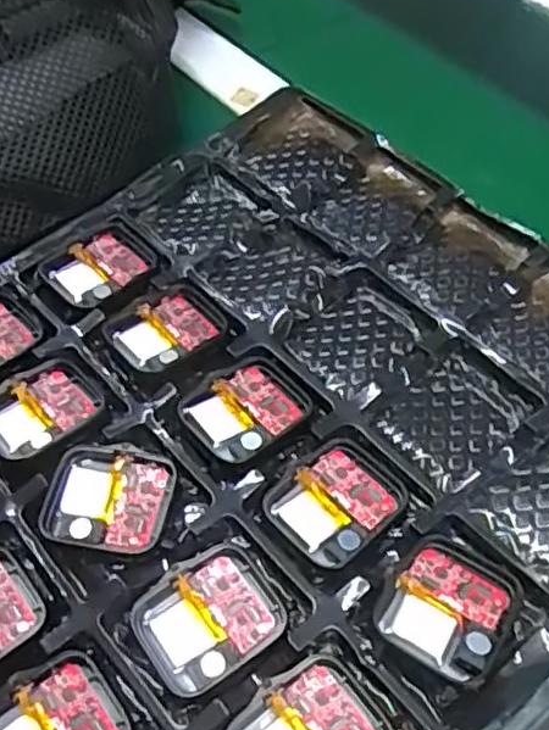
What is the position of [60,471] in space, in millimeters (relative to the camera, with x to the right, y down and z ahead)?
(-73, 37, 245)

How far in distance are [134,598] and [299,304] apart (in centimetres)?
13.7

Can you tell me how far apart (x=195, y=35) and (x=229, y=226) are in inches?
8.23

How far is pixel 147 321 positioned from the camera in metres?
0.29

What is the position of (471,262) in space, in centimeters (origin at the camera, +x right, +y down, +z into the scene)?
(8.1, -4.1, 30.8)

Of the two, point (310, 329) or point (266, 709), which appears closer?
point (266, 709)

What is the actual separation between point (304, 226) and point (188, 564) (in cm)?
16.5

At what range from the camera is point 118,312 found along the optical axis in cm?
29.4

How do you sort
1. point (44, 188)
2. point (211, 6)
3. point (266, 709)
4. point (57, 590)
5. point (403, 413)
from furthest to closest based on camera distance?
point (211, 6) > point (44, 188) > point (403, 413) > point (57, 590) > point (266, 709)

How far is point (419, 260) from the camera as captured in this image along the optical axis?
0.31 meters

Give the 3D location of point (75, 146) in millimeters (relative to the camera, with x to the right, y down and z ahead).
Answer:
(-99, -106, 376)

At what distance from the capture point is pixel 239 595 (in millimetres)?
224

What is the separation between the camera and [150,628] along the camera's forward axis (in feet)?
0.72

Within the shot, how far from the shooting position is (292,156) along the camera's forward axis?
353 millimetres

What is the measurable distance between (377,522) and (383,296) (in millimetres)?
101

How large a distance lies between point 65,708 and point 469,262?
0.23m

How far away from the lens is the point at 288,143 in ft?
1.18

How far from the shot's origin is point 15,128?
0.36 meters

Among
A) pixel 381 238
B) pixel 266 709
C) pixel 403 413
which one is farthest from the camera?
pixel 381 238

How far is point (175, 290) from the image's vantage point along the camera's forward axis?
302mm

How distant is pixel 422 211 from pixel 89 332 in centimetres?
15.0

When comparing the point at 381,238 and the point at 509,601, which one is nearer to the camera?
the point at 509,601

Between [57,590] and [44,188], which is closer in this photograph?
[57,590]
